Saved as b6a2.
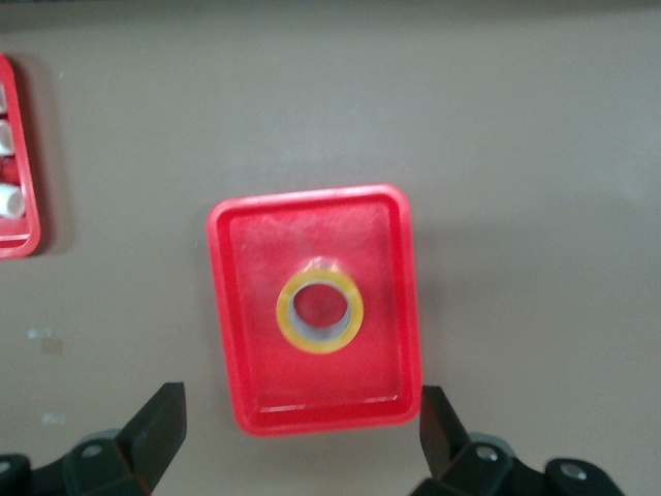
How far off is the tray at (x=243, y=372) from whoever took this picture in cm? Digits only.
56.0
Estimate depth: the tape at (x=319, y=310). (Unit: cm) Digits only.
56.6
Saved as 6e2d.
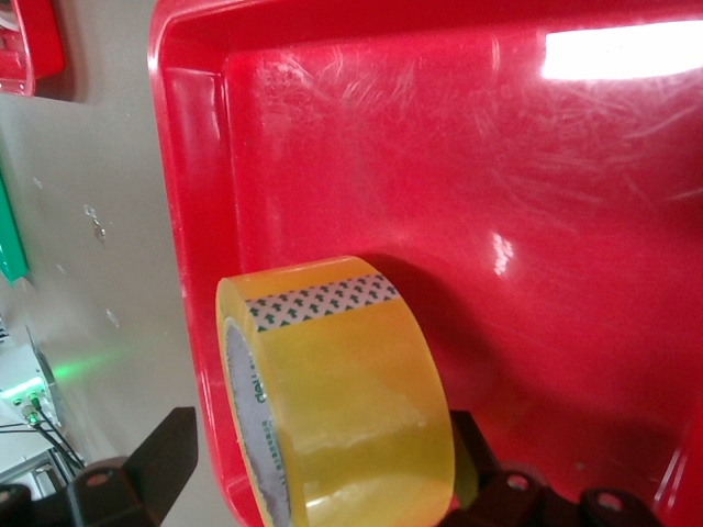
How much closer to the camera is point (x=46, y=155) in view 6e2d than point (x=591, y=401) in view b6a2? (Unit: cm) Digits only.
7.7
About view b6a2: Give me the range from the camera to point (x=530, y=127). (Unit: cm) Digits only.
53.4
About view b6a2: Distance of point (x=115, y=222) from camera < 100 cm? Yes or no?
Yes
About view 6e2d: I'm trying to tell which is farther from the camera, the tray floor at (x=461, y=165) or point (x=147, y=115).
point (x=147, y=115)
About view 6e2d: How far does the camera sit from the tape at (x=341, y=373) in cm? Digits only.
12.3
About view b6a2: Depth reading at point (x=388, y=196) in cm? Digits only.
52.0
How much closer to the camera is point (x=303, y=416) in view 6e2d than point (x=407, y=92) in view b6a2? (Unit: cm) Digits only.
41.3
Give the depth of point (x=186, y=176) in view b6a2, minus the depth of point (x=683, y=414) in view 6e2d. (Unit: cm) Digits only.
42.6
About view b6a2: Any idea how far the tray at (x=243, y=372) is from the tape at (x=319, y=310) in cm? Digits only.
13.8
